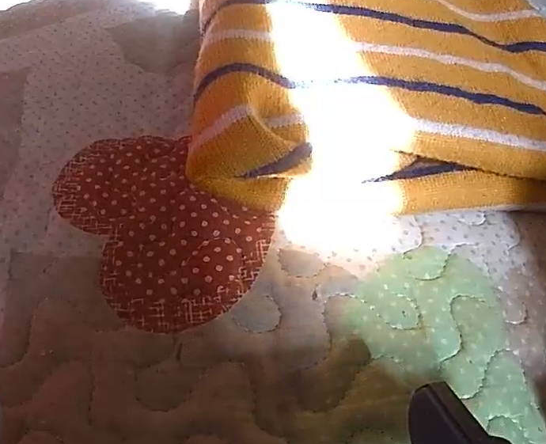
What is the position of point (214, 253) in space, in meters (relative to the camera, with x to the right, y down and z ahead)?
(-0.020, 0.011, 0.163)

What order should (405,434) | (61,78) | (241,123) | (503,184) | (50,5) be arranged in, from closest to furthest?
(405,434), (241,123), (503,184), (61,78), (50,5)

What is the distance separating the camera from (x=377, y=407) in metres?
0.135

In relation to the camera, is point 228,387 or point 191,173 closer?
point 228,387

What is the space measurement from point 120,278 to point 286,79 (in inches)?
3.53

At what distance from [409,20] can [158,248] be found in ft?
0.473

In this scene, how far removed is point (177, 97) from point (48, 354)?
0.135m

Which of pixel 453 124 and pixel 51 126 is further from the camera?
pixel 51 126

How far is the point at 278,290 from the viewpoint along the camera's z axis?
0.515ft

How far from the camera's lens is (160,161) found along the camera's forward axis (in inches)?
7.53

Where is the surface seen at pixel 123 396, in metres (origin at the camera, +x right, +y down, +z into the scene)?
(-0.042, 0.050, 0.128)

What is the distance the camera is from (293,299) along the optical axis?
6.13 inches

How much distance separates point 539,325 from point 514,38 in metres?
0.137

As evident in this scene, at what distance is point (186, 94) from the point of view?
223 millimetres

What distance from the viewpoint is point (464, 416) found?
0.310ft

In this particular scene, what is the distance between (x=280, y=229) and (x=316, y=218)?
1.5 cm

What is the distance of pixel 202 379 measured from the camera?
0.443 feet

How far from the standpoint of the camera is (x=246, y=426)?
0.419 ft

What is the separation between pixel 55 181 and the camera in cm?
18.0

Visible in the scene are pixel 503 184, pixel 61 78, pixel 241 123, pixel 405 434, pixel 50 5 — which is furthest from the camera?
pixel 50 5

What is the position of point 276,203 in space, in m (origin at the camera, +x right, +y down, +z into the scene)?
(0.001, -0.006, 0.173)

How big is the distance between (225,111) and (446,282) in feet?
0.319
